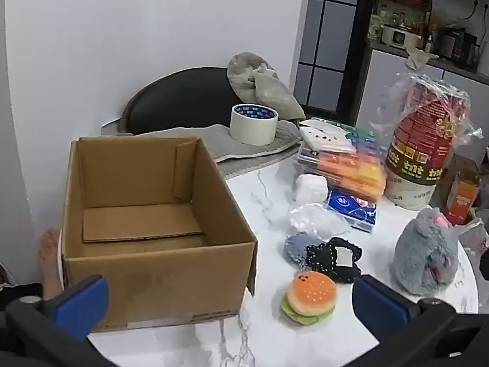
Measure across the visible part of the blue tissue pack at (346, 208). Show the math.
True size ~ 7.4 cm
Opposite edges: (326, 200), (375, 220)
Size in the image = sqrt((375 - 326)**2 + (220 - 200)**2) = 53 px
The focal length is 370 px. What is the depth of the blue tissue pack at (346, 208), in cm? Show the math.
Depth = focal length * true size / size in the image = 370 * 7.4 / 53 = 51.7 cm
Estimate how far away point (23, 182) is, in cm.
74.4
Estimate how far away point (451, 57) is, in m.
2.053
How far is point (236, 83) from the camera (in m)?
1.027
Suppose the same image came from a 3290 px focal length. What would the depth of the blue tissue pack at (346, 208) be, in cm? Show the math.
Depth = focal length * true size / size in the image = 3290 * 7.4 / 53 = 459.4 cm
